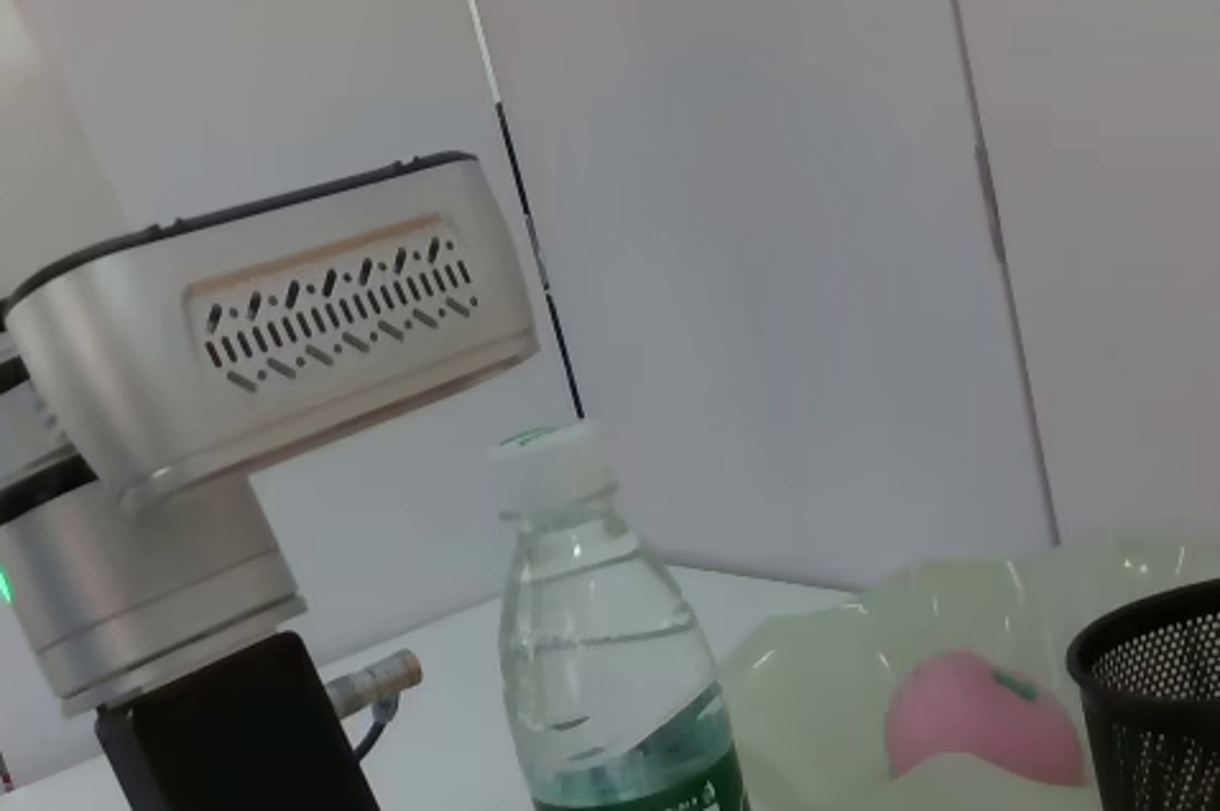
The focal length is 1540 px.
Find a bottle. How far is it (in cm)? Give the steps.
Pixel: (634, 794)
Endpoints: (523, 770), (728, 718)
Span in pixels = √((728 - 523)² + (770 - 718)²) = 211 px
Physical span ≈ 5.9 cm
Distance = focal length · physical span / span in pixels = 1540 · 5.9 / 211 = 43.1 cm
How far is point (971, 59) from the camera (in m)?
0.635
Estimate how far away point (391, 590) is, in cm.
100.2
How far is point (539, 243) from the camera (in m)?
1.015
